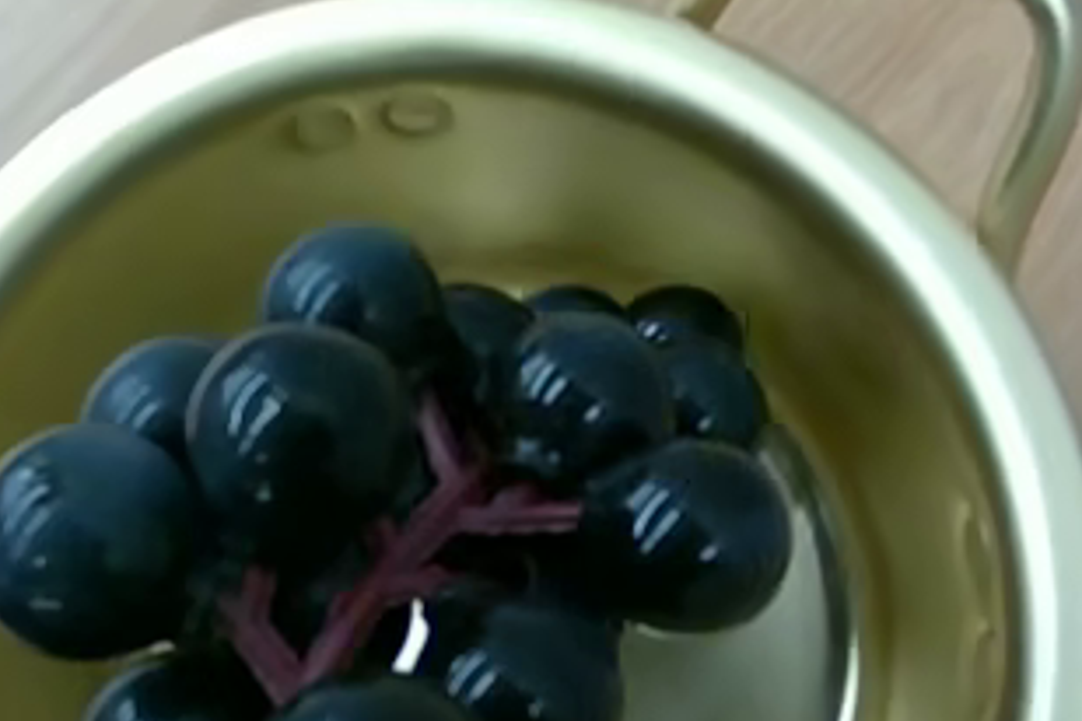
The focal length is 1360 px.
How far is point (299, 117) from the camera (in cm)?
19.0
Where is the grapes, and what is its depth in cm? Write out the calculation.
Position in the image: (344, 474)
Edge pixels: (199, 488), (403, 387)
Span in pixels = √((403 − 199)² + (488 − 387)²) = 228 px
Physical span ≈ 2.1 cm
Depth = focal length × physical span / span in pixels = 1360 × 2.1 / 228 = 12.5 cm
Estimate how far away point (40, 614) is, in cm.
12.1
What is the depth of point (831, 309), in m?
0.181
